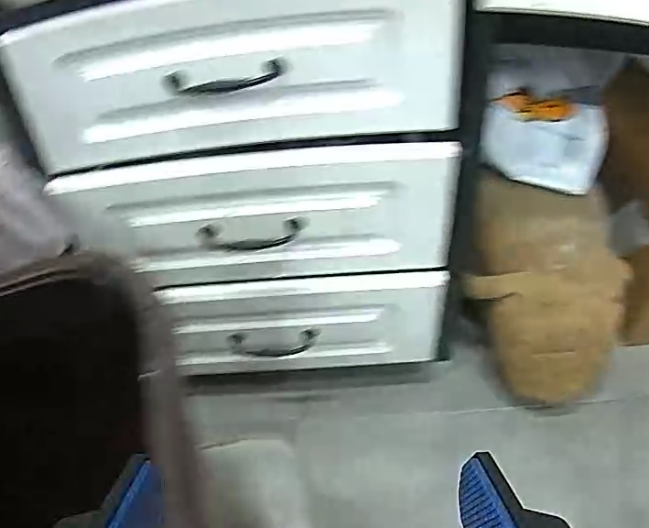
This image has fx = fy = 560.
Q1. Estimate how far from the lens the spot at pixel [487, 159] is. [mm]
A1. 753 millimetres

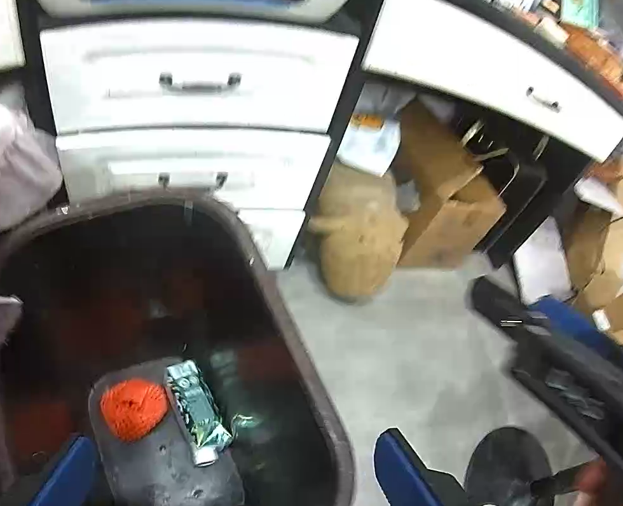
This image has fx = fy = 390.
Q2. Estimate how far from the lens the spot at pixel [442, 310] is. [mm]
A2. 1060 millimetres

